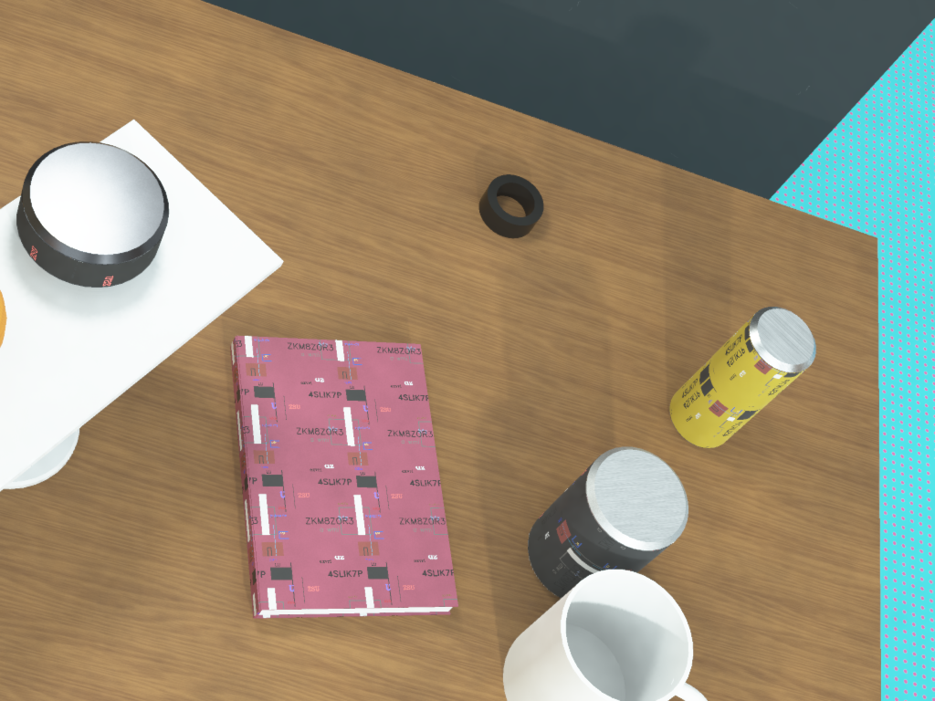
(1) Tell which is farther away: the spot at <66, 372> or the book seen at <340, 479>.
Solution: the book seen at <340, 479>
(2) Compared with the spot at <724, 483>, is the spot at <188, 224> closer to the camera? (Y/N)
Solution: Y
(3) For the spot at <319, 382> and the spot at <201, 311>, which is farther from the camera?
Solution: the spot at <319, 382>
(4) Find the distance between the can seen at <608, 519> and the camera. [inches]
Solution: around 41.7 inches
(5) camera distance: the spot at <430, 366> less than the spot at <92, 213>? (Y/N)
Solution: N
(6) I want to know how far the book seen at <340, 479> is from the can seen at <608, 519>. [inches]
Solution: around 7.3 inches
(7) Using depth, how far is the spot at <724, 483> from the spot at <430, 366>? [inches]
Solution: around 9.6 inches
